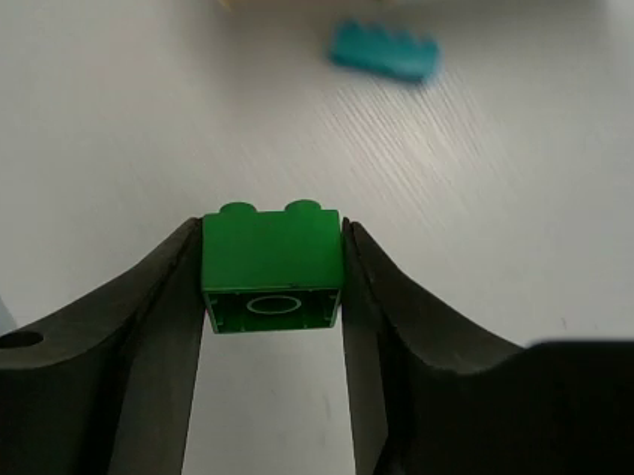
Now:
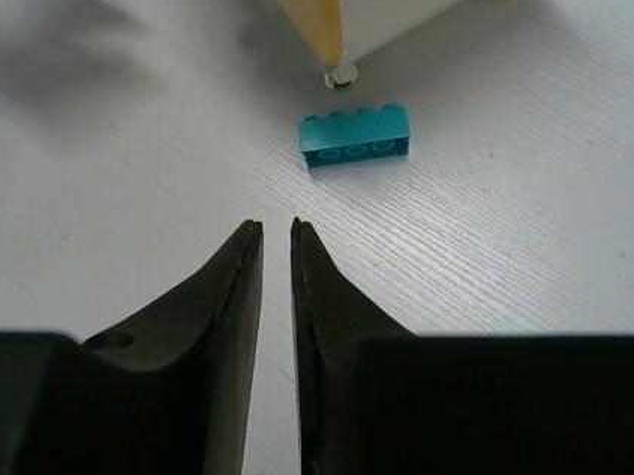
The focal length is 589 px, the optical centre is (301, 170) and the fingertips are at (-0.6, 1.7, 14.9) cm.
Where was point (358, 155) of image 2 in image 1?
[378, 71]
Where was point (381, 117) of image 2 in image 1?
[413, 49]
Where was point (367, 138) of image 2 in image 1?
[392, 62]
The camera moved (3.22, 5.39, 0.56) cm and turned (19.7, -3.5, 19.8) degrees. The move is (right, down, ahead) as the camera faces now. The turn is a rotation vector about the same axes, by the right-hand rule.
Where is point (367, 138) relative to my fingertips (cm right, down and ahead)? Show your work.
In image 1: (392, 62)
Lens distortion: small
With the camera's turn undone = (392, 62) rotated by (-19.7, 3.5, -19.8) degrees = (420, 232)
Parallax in y = 232 - 138 = 94 px
Pixels from centre = 232 - 170 = 62 px
Depth = (focal length × move down - pixels from centre × move ahead) / parallax = (589 × 5.39 - 62 × 0.56) / 94 = (3174.71 - 34.72) / 94 = 3139.99 / 94 = 33.4 cm
Right of the camera = (x - centre x) × depth / focal length = (367 - 301) × 33.4 / 589 = 3.7 cm
Down from the camera = (y - centre y) × depth / focal length = (138 - 170) × 33.4 / 589 = -1.8 cm
Offset = (right, down, depth) - fingertips = (3.7, -1.8, 33.4) - (-0.6, 1.7, 14.9) = (4.3, -3.5, 18.5) cm
Between the fingers? no
